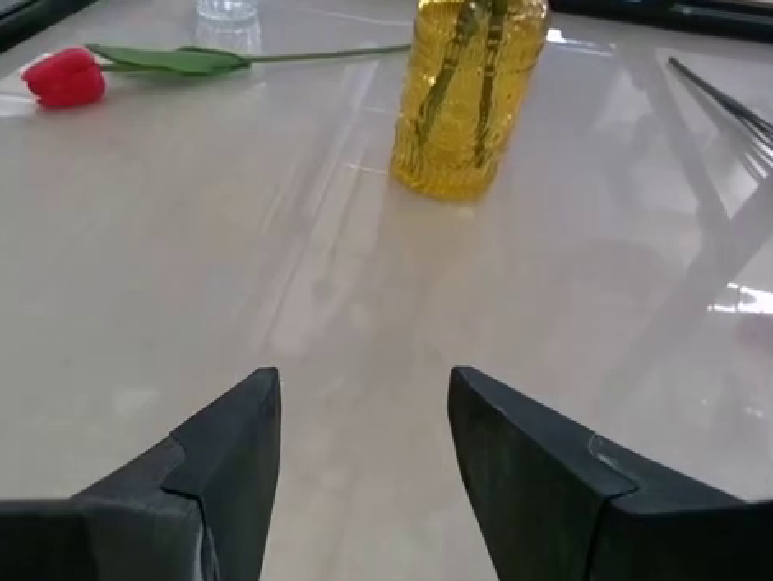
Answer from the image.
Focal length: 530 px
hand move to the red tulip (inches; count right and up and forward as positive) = -6.7, 2.9, 10.5
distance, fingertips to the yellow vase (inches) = 8.1
